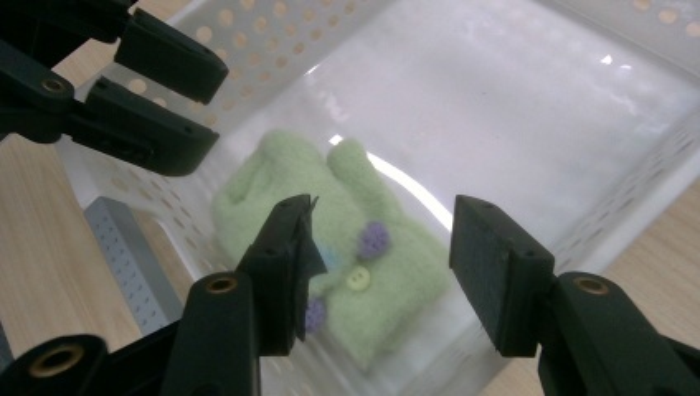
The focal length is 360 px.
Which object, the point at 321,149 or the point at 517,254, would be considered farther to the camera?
the point at 321,149

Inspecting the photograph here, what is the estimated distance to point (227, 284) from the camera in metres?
0.07

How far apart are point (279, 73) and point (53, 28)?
0.13 m

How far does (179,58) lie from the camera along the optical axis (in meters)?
0.15

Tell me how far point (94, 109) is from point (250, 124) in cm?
14.5

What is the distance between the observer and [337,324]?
0.16 meters

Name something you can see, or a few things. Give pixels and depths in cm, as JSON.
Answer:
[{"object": "toy", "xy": [331, 248], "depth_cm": 15.5}]

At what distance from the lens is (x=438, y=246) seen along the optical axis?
7.38 inches

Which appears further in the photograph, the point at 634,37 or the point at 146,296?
the point at 634,37

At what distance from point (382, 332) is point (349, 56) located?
0.19 m

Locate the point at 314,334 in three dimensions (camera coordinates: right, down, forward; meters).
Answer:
(-0.019, 0.073, 0.193)

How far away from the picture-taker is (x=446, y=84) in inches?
9.17

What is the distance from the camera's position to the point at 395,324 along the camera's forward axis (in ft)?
0.51

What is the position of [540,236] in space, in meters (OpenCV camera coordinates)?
(0.101, 0.021, 0.188)

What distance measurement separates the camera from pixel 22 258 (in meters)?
0.25

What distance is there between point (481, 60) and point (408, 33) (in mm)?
55

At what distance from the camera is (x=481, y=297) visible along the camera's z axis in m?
0.09

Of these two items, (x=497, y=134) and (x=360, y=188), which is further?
(x=497, y=134)
